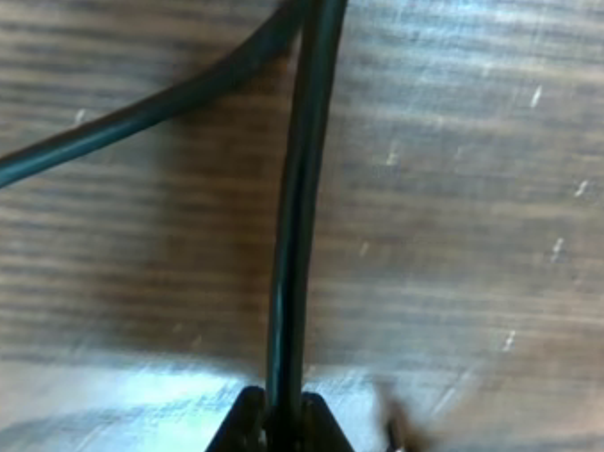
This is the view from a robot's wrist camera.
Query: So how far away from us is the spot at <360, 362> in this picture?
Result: Approximately 108 millimetres.
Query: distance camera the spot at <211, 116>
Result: Approximately 93 millimetres.
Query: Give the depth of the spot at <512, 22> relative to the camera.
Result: Approximately 91 millimetres.
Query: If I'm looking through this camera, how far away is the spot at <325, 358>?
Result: Approximately 107 millimetres.
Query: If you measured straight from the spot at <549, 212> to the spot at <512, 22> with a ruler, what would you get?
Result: Approximately 33 millimetres.
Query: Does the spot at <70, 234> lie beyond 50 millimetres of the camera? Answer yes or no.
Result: Yes.
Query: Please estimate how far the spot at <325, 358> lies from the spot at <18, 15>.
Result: Approximately 77 millimetres.
